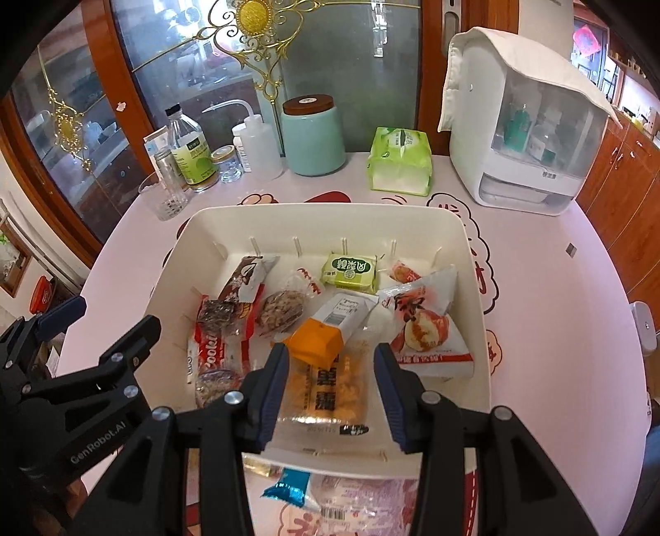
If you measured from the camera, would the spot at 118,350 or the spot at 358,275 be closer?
the spot at 118,350
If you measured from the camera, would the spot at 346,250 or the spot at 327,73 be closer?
the spot at 346,250
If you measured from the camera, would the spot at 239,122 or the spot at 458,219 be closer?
the spot at 458,219
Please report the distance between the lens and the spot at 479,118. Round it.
26 centimetres
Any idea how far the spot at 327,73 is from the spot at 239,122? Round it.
21 centimetres
